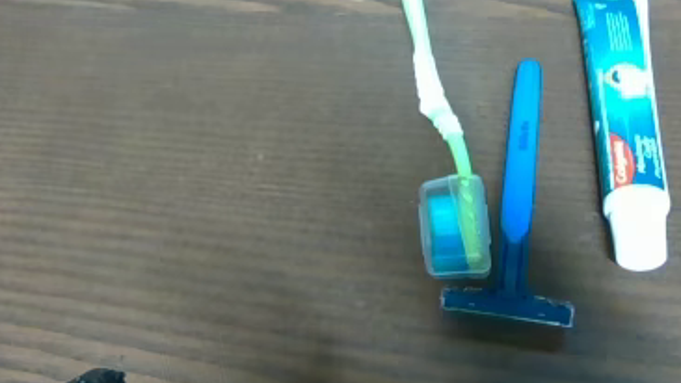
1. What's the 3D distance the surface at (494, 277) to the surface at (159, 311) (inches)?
roughly 4.6 inches
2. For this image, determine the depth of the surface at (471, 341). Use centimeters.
roughly 19.5 centimeters
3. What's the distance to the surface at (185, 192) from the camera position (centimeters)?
roughly 24.4 centimeters
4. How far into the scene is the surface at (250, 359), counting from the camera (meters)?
roughly 0.203 meters
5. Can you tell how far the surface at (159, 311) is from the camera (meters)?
roughly 0.218 meters
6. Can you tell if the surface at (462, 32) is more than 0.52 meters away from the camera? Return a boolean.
false
